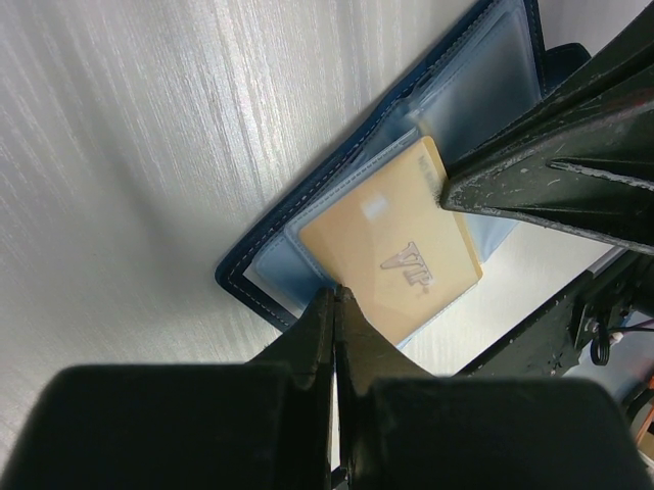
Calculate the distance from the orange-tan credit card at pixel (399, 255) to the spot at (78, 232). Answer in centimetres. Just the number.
10.5
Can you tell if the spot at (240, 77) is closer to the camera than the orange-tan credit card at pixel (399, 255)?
yes
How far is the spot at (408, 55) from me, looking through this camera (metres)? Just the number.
0.132
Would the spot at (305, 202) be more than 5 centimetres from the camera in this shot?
yes
